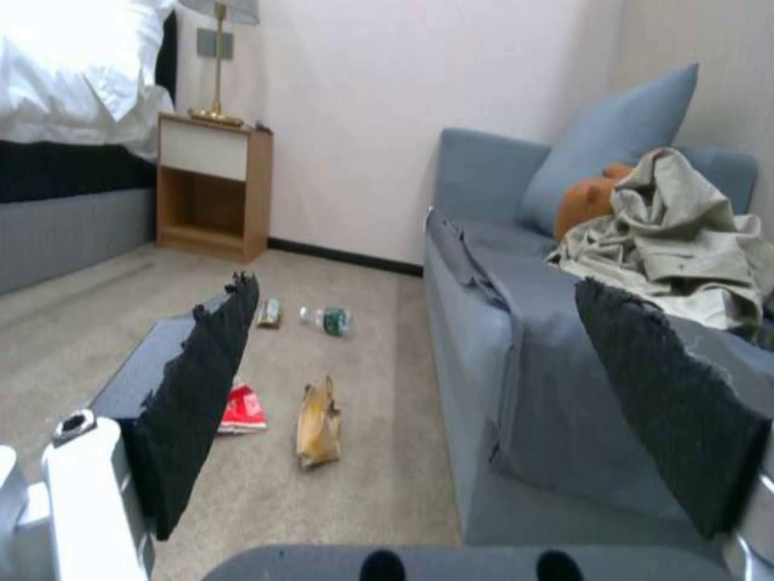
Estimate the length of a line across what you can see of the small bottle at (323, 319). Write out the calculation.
True span ≈ 17.2 cm
Edge pixels: (300, 317), (350, 323)
Apparent span = sqrt((350 - 300)^2 + (323 - 317)^2) = 50 px
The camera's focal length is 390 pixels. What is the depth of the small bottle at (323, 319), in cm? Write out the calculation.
Depth = focal length * true span / apparent span = 390 * 17.2 / 50 = 134.2 cm
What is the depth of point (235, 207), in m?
1.953
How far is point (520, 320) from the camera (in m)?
0.524
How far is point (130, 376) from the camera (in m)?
0.072
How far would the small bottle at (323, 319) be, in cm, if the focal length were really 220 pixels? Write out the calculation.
Depth = focal length * true span / apparent span = 220 * 17.2 / 50 = 75.7 cm
